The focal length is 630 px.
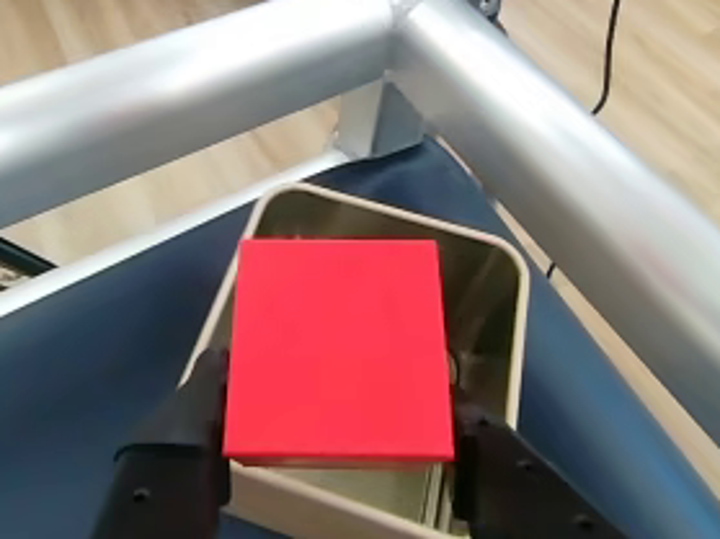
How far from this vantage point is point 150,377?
0.729ft

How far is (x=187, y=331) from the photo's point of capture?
229mm

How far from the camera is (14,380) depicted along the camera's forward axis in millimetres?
216

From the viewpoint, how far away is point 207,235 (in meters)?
0.241

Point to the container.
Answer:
(489, 308)

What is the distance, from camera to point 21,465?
0.208 metres

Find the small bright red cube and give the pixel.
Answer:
[339, 349]

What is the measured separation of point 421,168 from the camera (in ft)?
0.893

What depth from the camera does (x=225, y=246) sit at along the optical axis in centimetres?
24.1

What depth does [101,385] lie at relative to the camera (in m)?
0.219
